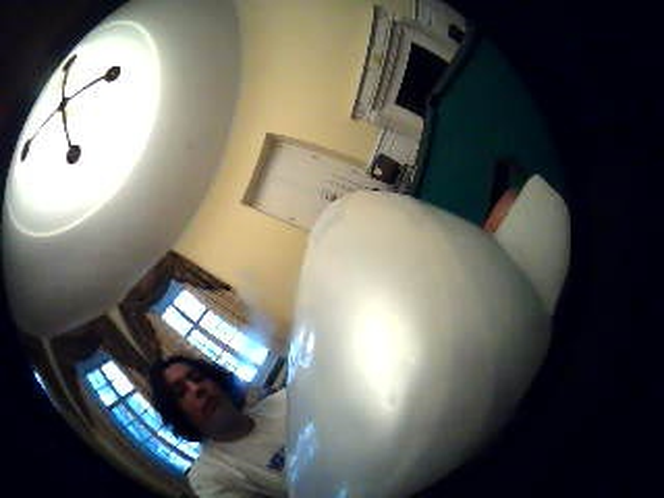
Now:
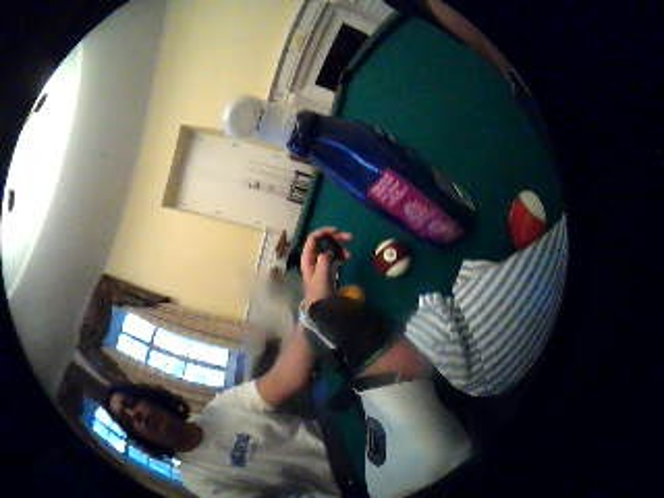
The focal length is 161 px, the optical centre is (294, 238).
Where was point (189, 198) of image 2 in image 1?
[267, 200]
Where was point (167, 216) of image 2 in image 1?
[243, 213]
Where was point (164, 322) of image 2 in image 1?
[218, 308]
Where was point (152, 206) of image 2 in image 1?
[231, 201]
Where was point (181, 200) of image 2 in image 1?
[259, 201]
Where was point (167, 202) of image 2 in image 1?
[245, 200]
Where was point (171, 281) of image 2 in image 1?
[234, 271]
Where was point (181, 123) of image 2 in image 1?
[266, 131]
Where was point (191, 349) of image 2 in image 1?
[234, 339]
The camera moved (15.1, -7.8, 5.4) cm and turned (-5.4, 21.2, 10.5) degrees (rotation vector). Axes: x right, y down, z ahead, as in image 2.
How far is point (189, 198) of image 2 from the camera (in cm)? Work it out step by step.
In image 1: (267, 200)
Lens distortion: too large to triangulate
Depth by eye ~ 264.7 cm
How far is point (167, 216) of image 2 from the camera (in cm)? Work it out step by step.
In image 1: (243, 213)
Lens distortion: too large to triangulate
Depth by eye ~ 234.3 cm
